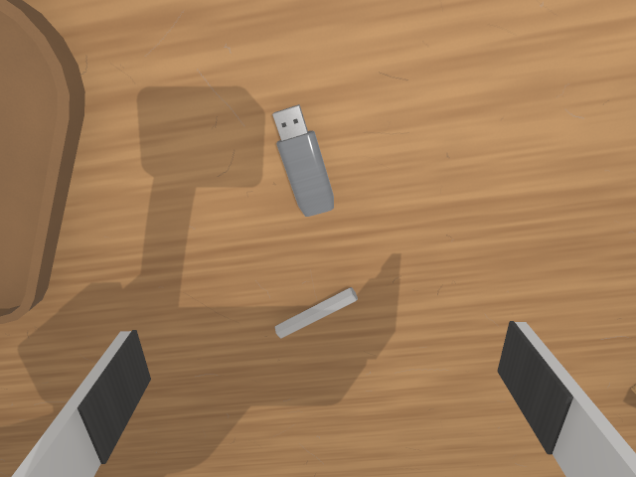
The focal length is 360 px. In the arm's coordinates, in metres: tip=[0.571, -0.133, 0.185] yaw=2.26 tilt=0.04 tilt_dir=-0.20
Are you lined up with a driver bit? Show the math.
Driver bit: pixel (316, 312)
Spot straight below the gripper: (325, 225)
Error right in the picture ≈ -0.006 m
Error up in the picture ≈ -0.048 m
Picture right, in the arm's axes = (cos(yaw), sin(yaw)) = (cos(2.26), sin(2.26)) = (-0.636, 0.772)
Picture up, in the arm's axes = (-sin(yaw), cos(yaw)) = (-0.772, -0.636)
Move = error right × picture right + error up × picture up = -0.006 × (-0.636, 0.772) + (-0.048) × (-0.772, -0.636) = (0.041, 0.026) m
Target = tip + move = (0.571, -0.133) + (0.041, 0.026) = (0.612, -0.107) m
Distance to move = √(0.041² + 0.026²) = 0.049 m
Lined up (within 0.02 m)? 0.049 ≥ 0.02, so no
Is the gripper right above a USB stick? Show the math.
USB stick: pixel (303, 162)
Spot straight below the gripper: (325, 225)
Error right in the picture ≈ -0.010 m
Error up in the picture ≈ 0.035 m
Picture right, in the arm's axes = (cos(yaw), sin(yaw)) = (cos(2.26), sin(2.26)) = (-0.636, 0.772)
Picture up, in the arm's axes = (-sin(yaw), cos(yaw)) = (-0.772, -0.636)
Move = error right × picture right + error up × picture up = -0.010 × (-0.636, 0.772) + 0.035 × (-0.772, -0.636) = (-0.021, -0.030) m
Target = tip + move = (0.571, -0.133) + (-0.021, -0.030) = (0.550, -0.163) m
Distance to move = √((-0.021)² + (-0.030)²) = 0.037 m
Lined up (within 0.02 m)? 0.037 ≥ 0.02, so no
